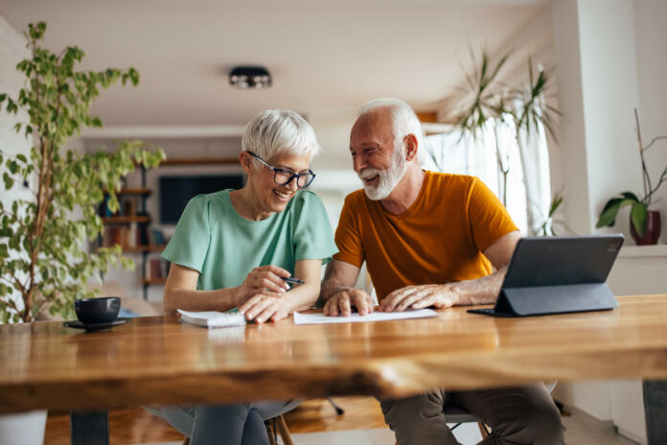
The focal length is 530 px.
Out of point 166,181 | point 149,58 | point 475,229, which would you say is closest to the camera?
point 475,229

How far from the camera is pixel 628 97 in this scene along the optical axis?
314 centimetres

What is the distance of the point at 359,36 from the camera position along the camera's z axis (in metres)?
4.32

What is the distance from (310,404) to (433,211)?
2.31 m

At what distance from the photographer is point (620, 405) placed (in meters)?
2.81

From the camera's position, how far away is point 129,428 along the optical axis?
3211 mm

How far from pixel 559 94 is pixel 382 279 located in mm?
2231

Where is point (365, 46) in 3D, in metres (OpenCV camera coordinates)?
(0.28, -1.51, 4.53)

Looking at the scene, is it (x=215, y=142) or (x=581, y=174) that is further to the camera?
(x=215, y=142)

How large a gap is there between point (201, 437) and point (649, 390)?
952 mm

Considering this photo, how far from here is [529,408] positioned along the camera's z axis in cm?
128

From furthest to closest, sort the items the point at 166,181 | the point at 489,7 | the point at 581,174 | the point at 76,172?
the point at 166,181 → the point at 489,7 → the point at 581,174 → the point at 76,172

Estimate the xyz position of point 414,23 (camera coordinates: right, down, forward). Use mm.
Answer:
(629, -1544, 4086)

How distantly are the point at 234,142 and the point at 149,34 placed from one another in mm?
3950

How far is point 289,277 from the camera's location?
4.41ft

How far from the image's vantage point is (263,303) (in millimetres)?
1219

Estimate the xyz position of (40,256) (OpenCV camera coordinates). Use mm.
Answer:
(-2175, 253, 3910)

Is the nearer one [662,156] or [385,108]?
[385,108]

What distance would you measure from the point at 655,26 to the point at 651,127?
0.57m

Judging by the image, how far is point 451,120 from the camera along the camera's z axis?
627 centimetres

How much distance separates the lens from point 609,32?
316cm

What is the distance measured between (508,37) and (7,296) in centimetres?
423

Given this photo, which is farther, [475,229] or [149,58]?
[149,58]
